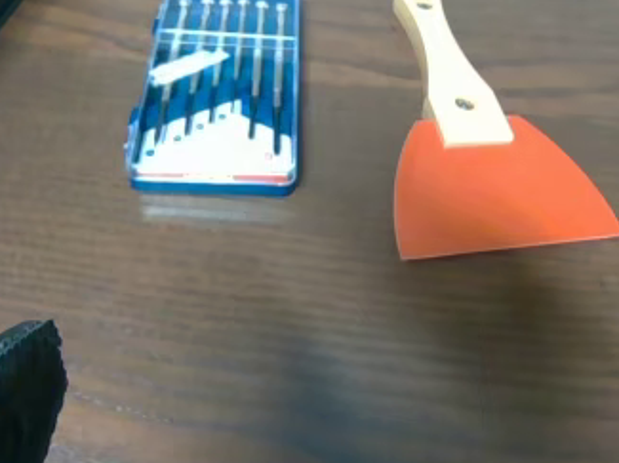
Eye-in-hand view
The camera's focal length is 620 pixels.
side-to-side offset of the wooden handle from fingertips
0.051 metres to the right
